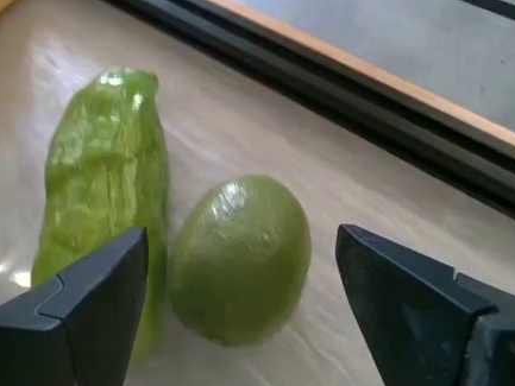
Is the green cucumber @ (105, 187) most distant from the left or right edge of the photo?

right

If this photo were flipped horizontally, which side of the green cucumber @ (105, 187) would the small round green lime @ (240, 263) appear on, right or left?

left

